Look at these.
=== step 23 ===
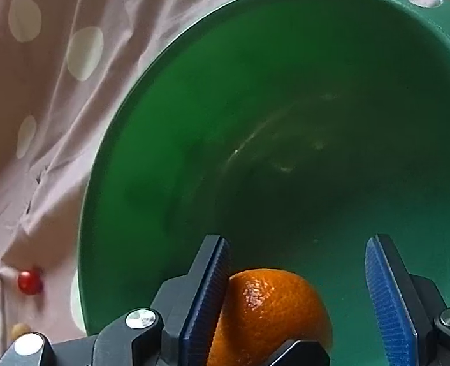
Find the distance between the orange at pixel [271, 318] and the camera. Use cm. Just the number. 11.5
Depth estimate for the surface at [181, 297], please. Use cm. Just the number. 9.4
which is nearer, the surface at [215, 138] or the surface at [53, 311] surface at [215, 138]
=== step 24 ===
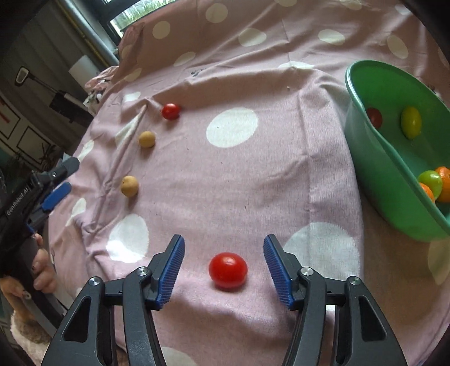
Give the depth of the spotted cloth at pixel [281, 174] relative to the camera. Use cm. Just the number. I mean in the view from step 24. 15.2
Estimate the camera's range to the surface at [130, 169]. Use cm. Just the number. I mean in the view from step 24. 22.8
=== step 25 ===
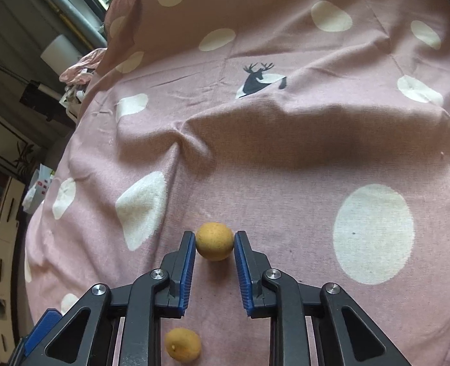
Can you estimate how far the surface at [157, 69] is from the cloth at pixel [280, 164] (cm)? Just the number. 28.9
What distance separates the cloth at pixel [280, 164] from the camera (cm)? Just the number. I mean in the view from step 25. 15.0
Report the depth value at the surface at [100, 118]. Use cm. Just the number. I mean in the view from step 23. 41.3
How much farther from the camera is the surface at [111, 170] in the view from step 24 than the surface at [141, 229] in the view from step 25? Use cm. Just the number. 6.9
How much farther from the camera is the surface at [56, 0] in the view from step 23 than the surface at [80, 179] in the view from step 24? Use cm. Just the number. 20.8
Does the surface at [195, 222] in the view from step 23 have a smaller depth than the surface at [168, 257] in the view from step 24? No
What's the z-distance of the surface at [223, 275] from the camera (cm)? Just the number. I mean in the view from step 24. 11.7
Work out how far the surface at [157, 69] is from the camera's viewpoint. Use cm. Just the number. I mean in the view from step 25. 29.9
